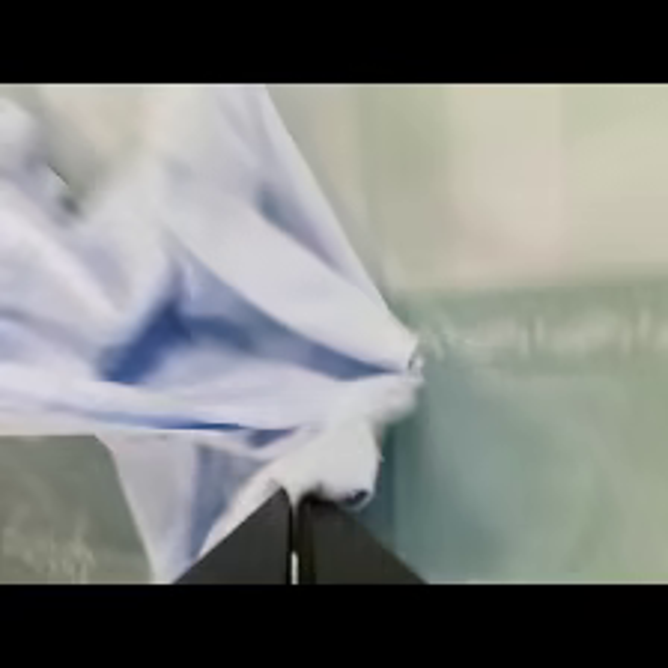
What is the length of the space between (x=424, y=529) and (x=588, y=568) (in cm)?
6.5

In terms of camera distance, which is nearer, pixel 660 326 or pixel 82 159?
pixel 660 326

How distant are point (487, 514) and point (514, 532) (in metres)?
0.01

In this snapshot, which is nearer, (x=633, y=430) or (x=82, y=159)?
(x=633, y=430)

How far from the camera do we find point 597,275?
0.23 meters

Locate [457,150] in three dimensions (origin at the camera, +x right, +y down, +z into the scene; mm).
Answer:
(62, -81, 251)

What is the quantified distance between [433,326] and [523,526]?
3.34 inches

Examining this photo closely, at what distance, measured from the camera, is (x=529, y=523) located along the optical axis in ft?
0.86

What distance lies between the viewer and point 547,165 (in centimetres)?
23.4

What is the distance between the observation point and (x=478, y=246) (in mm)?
255

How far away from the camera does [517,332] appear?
0.833ft

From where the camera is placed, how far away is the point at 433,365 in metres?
0.28

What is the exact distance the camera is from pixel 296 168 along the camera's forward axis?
0.941 ft

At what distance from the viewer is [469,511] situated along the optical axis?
0.906 ft

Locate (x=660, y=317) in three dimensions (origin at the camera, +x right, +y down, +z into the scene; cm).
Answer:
(12.2, -1.8, 22.5)

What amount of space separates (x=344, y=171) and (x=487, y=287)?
0.08 meters

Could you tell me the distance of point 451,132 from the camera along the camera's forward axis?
0.25m

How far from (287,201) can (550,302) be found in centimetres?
11.3

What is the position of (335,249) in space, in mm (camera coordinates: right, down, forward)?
(19, -50, 280)

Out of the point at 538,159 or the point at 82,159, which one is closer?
the point at 538,159

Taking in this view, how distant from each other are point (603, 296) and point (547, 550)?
98 mm
